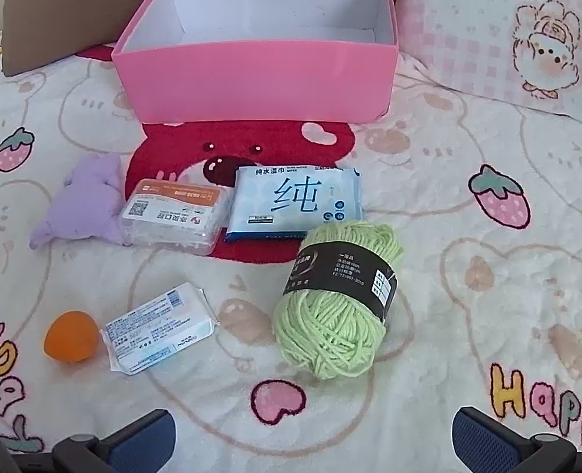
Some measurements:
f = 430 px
How far off is the point at [182, 211] from the point at [215, 250] in inches? No need to be exact.
=> Around 2 inches, point to point.
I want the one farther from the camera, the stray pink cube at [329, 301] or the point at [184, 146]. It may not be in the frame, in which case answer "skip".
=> skip
Distance of the point at [435, 197] from the lens in inches? No need to be exact.
=> Approximately 16 inches.
Where in the image can you see a pink box? It may not be in the frame, in which case answer "skip".
=> [258, 70]
Give the depth of the bed at [519, 286] relative to the camera. I need it in inches. No need to be exact. It may not be in the frame, in which case answer "skip".
=> About 14 inches from the camera.
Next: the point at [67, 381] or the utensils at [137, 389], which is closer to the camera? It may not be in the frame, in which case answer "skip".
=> skip
